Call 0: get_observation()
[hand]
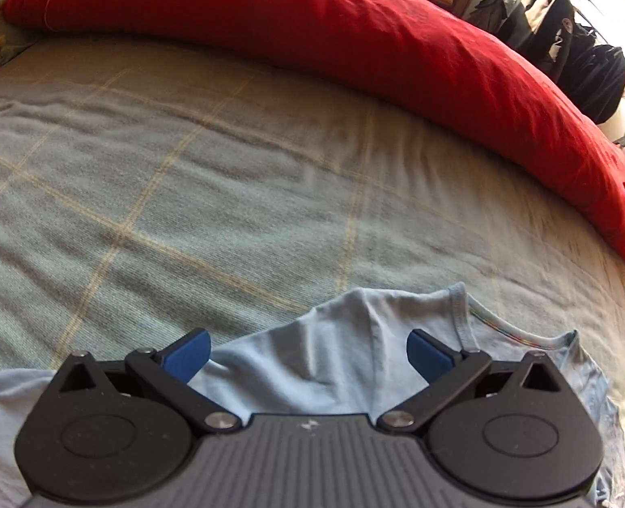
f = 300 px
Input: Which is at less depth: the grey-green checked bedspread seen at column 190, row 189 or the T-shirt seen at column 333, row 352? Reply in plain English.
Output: In this photo, of the grey-green checked bedspread seen at column 190, row 189 and the T-shirt seen at column 333, row 352, the one closer to the camera is the T-shirt.
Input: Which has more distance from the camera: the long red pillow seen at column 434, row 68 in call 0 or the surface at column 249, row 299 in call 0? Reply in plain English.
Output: Of the pair the surface at column 249, row 299 in call 0 and the long red pillow seen at column 434, row 68 in call 0, the one farther out is the long red pillow seen at column 434, row 68 in call 0.
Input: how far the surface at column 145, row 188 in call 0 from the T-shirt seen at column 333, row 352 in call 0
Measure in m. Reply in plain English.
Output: The direct distance between the surface at column 145, row 188 in call 0 and the T-shirt seen at column 333, row 352 in call 0 works out to 0.184 m.
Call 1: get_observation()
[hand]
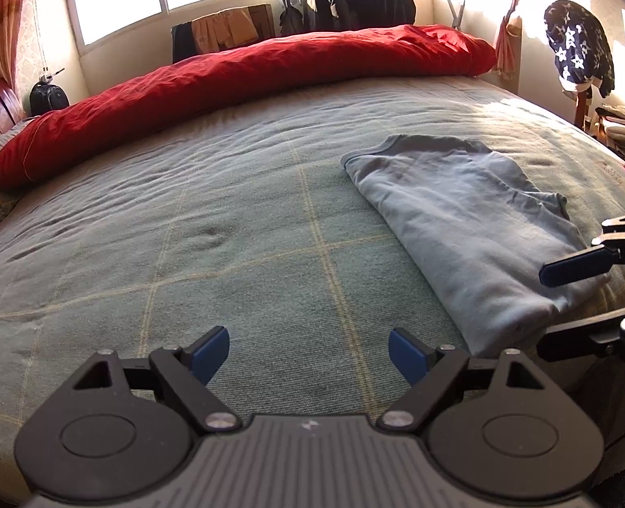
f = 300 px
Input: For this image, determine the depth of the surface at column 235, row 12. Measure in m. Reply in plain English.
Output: From the viewpoint of this photo, the surface at column 235, row 12 is 1.334 m away.
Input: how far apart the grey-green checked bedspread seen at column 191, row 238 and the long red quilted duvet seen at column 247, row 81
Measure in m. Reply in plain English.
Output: The real-world distance between the grey-green checked bedspread seen at column 191, row 238 and the long red quilted duvet seen at column 247, row 81 is approximately 0.575 m.
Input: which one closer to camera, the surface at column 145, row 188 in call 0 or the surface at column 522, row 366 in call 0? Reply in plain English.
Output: Of the surface at column 522, row 366 in call 0 and the surface at column 145, row 188 in call 0, the one nearer the lens is the surface at column 522, row 366 in call 0.
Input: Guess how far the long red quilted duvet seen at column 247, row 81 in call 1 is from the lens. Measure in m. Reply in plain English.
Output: From the lens, the long red quilted duvet seen at column 247, row 81 in call 1 is about 0.679 m away.
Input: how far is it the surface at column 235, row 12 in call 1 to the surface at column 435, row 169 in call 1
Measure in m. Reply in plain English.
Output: The surface at column 235, row 12 in call 1 and the surface at column 435, row 169 in call 1 are 1.788 m apart.
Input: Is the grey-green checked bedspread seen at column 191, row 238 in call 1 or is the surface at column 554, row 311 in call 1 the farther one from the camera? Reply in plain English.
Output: Of the grey-green checked bedspread seen at column 191, row 238 in call 1 and the surface at column 554, row 311 in call 1, the one sitting further away is the grey-green checked bedspread seen at column 191, row 238 in call 1.
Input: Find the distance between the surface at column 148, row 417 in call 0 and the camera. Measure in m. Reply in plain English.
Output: The z-distance from the camera to the surface at column 148, row 417 in call 0 is 0.056 m.
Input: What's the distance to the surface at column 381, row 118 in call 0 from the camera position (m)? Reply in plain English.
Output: The depth of the surface at column 381, row 118 in call 0 is 0.346 m.
